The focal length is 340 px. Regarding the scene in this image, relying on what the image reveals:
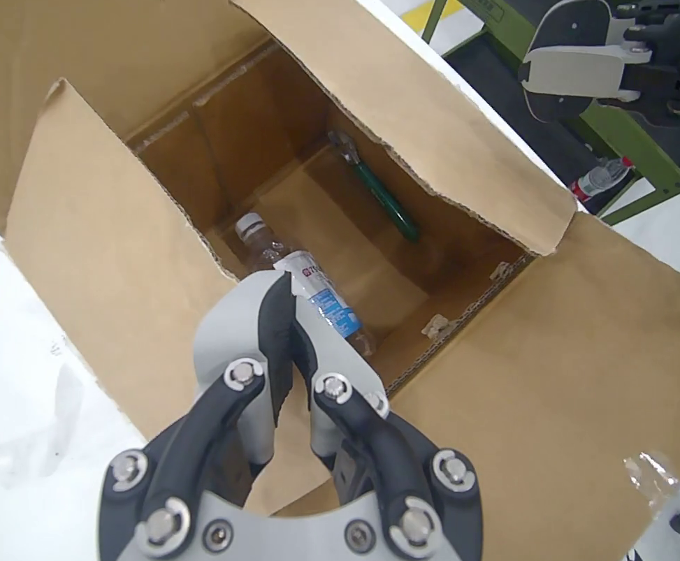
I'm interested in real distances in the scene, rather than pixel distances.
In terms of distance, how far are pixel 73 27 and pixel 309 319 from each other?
8.60 inches

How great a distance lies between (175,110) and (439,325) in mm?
233

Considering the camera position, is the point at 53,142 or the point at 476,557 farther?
the point at 53,142

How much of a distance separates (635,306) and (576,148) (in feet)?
3.626

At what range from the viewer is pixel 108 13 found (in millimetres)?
176

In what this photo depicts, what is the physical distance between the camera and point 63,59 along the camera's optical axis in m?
0.171

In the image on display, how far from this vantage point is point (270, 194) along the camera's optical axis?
0.380 metres

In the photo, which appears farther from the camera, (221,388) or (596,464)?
(596,464)

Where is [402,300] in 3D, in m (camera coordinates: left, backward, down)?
(-0.066, -0.372, 0.022)

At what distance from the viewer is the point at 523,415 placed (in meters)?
0.178

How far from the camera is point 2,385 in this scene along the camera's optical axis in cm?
29.5

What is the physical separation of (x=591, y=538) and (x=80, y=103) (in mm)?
338

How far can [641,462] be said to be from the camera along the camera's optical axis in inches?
6.24

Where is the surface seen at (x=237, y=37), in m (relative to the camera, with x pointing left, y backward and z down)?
(0.071, -0.228, -0.170)

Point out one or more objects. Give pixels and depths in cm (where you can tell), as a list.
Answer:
- clear water bottle [341, 319]
- green metal rack [669, 159]
- small bottle [602, 178]: 91.9 cm

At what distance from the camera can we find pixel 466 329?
0.209m

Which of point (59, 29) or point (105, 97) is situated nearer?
point (59, 29)

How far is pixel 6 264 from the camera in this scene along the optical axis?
0.325 m
